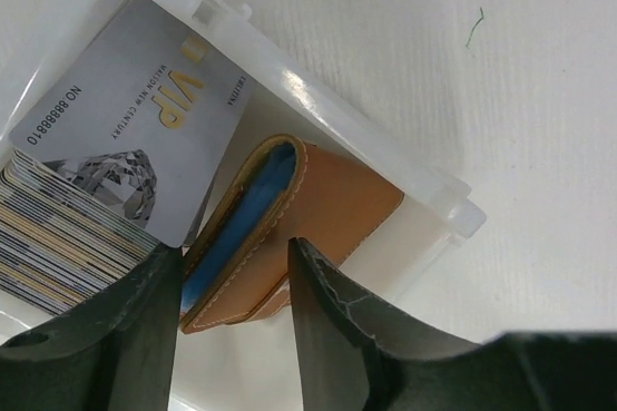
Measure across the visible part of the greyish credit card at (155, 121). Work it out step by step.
Actual size ≈ 5.0 cm
Edges: (71, 66), (218, 163)
Size in pixels = √((218 − 71)² + (163 − 66)²) = 176 px
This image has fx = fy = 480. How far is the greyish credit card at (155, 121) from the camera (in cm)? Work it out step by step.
Depth = focal length × actual size / size in pixels = 480 × 5.0 / 176 = 13.6 cm
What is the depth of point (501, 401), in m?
0.034
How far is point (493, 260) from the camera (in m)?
0.256
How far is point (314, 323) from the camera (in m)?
0.096
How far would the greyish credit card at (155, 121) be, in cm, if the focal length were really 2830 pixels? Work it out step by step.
Depth = focal length × actual size / size in pixels = 2830 × 5.0 / 176 = 80.4 cm
